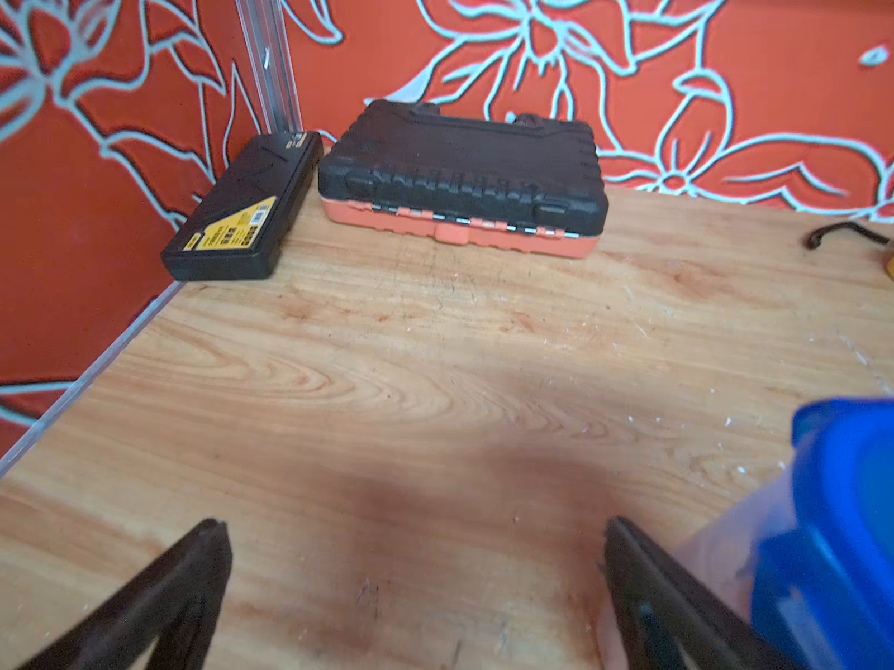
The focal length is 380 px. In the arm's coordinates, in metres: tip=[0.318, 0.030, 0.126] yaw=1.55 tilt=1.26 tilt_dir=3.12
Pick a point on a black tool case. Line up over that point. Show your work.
Black tool case: pixel (459, 174)
Going straight down, the gripper lands at: (412, 626)
Error right in the picture ≈ 0.041 m
Error up in the picture ≈ 0.300 m
Picture right, in the arm's axes = (cos(yaw), sin(yaw)) = (cos(1.55), sin(1.55)) = (0.021, 1.000)
Picture up, in the arm's axes = (-sin(yaw), cos(yaw)) = (-1.000, 0.021)
Move = error right · picture right + error up · picture up = 0.041 · (0.021, 1.000) + 0.300 · (-1.000, 0.021) = (-0.299, 0.047) m
Target = tip + move = (0.318, 0.030) + (-0.299, 0.047) = (0.019, 0.077) m
Distance to move = √((-0.299)² + 0.047²) = 0.303 m
Lined up before moving (within 0.02 m)? 0.303 ≥ 0.02, so no
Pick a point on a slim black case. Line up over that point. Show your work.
Slim black case: pixel (245, 215)
Going straight down, the gripper lands at: (412, 626)
Error right in the picture ≈ -0.158 m
Error up in the picture ≈ 0.286 m
Picture right, in the arm's axes = (cos(yaw), sin(yaw)) = (cos(1.55), sin(1.55)) = (0.021, 1.000)
Picture up, in the arm's axes = (-sin(yaw), cos(yaw)) = (-1.000, 0.021)
Move = error right · picture right + error up · picture up = -0.158 · (0.021, 1.000) + 0.286 · (-1.000, 0.021) = (-0.289, -0.152) m
Target = tip + move = (0.318, 0.030) + (-0.289, -0.152) = (0.029, -0.122) m
Distance to move = √((-0.289)² + (-0.152)²) = 0.327 m
Lined up before moving (within 0.02 m)? 0.327 ≥ 0.02, so no
